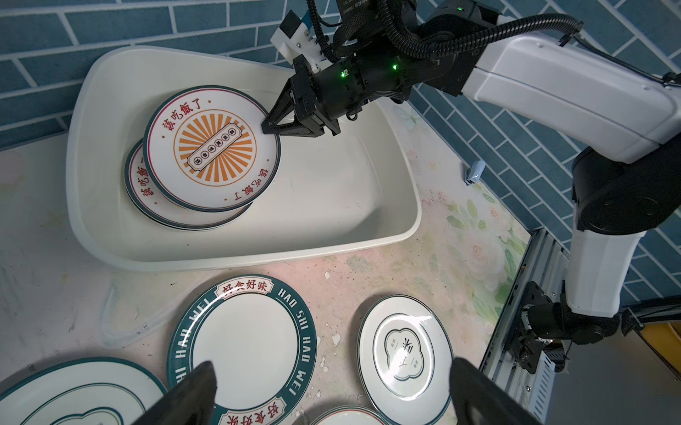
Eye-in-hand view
* **range to the plastic bin at <258, 257> from gripper tips:** 20.7 centimeters.
